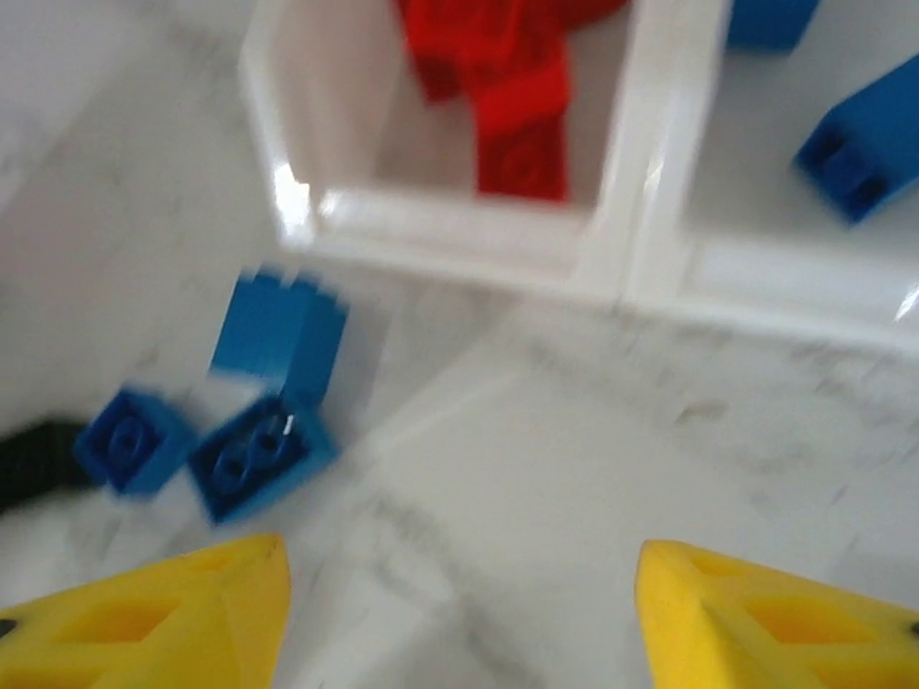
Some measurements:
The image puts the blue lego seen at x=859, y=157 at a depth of 17 cm.
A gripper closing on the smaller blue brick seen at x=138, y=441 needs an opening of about 4 cm.
